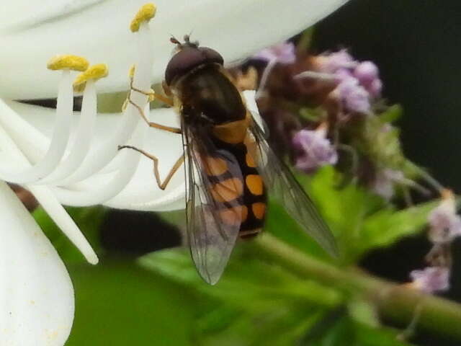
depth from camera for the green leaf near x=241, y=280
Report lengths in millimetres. Around 88mm.
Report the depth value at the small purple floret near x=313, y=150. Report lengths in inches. Around 3.3in.
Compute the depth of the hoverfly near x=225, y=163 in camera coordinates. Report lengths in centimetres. Around 7.2cm.
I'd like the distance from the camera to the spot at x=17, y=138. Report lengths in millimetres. Around 70mm.
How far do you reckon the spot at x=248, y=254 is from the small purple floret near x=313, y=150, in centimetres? Around 0.8cm.
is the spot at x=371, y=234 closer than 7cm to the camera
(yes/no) No.
